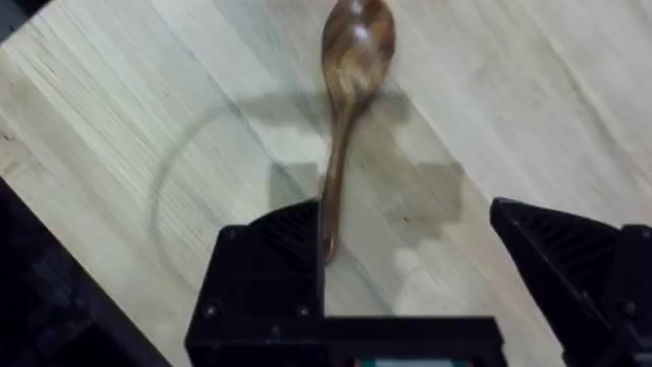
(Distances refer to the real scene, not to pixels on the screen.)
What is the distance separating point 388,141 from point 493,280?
17.6 cm

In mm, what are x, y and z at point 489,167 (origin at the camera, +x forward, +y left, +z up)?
(372, -163, 16)

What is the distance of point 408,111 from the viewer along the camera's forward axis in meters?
0.37

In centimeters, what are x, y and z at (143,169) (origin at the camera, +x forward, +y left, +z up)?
(36.5, 18.0, 1.4)

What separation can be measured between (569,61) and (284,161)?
0.981 feet

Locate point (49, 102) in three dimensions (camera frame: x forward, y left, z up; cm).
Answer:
(36.1, 26.9, 7.9)

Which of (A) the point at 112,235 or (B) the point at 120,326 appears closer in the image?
(A) the point at 112,235

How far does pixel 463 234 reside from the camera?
375mm

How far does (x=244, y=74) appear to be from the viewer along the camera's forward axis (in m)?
0.36

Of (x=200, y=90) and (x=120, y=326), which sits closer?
(x=200, y=90)

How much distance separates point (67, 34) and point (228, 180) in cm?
20.8

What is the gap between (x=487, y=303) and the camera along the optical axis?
0.38m

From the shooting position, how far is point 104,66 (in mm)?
360

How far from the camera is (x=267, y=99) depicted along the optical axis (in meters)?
0.36

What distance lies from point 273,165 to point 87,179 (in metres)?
0.18

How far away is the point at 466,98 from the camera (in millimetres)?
370

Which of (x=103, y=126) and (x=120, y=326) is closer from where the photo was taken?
(x=103, y=126)

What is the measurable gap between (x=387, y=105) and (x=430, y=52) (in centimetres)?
6.7

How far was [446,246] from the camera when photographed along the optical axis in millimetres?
375

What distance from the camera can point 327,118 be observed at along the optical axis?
14.42 inches

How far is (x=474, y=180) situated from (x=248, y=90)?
24.1 centimetres
